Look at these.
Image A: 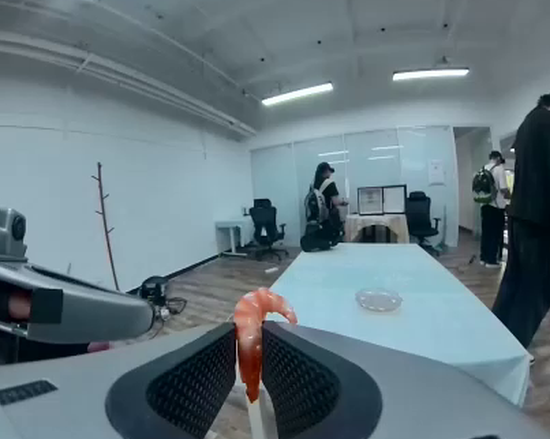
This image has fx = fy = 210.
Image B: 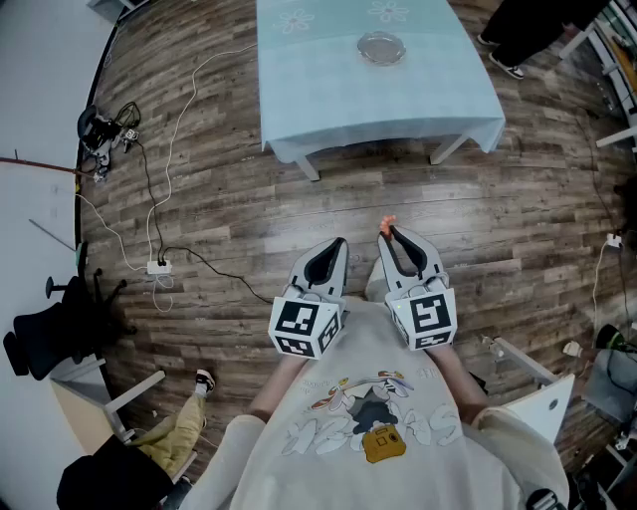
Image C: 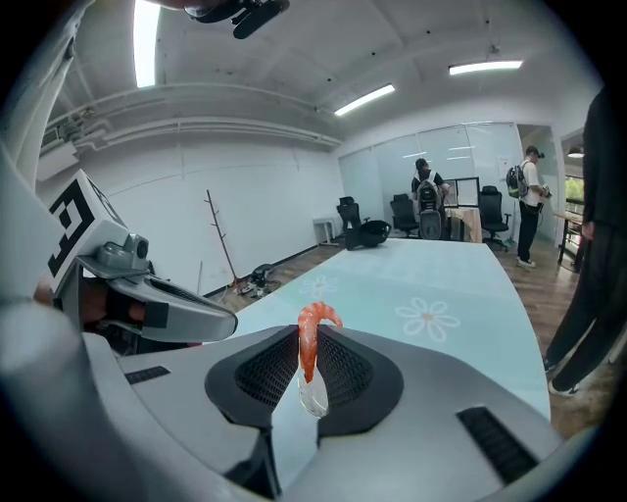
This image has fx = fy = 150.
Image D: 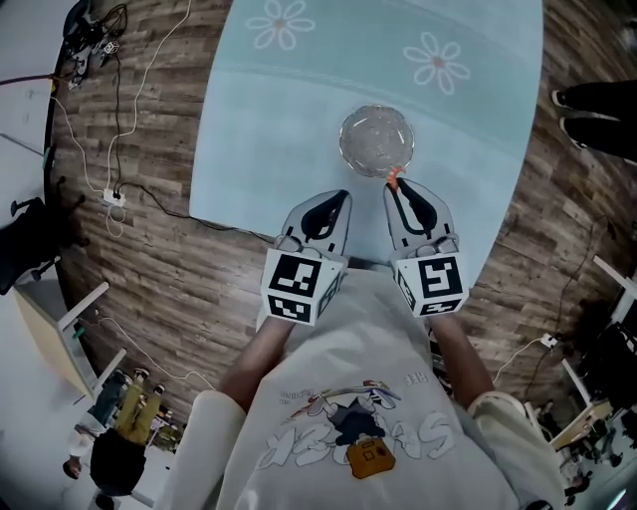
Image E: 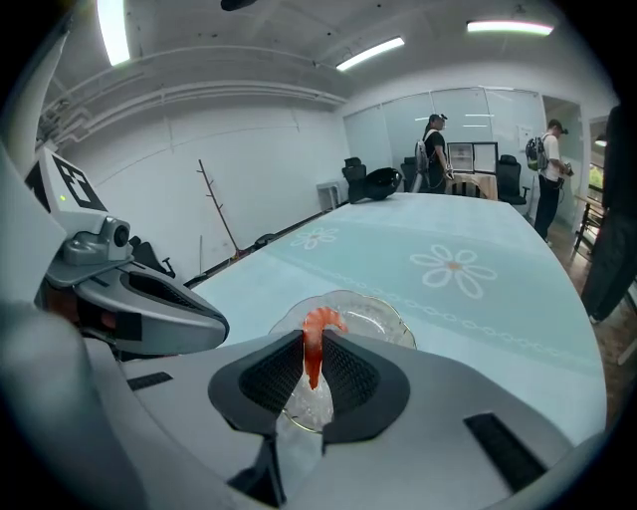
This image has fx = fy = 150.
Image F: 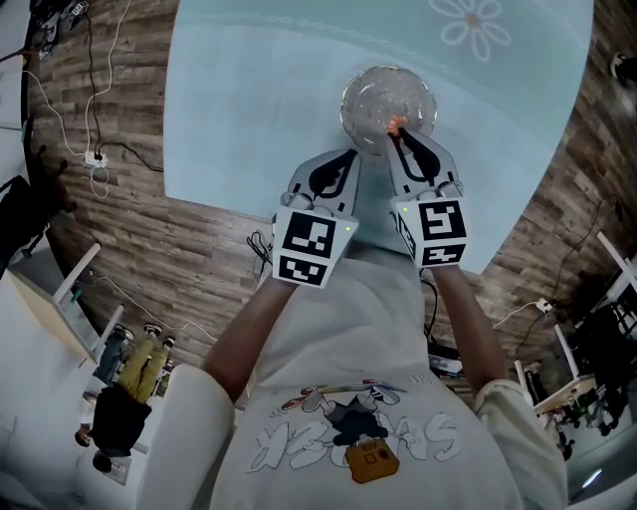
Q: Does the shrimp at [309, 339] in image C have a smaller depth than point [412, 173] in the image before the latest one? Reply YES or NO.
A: YES
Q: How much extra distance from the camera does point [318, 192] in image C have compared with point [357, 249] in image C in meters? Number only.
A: 2.78
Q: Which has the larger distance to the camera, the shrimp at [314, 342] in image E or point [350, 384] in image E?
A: shrimp at [314, 342] in image E
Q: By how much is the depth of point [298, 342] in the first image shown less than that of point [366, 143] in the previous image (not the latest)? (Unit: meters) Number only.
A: 2.96
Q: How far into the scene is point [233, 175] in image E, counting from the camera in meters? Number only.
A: 2.16
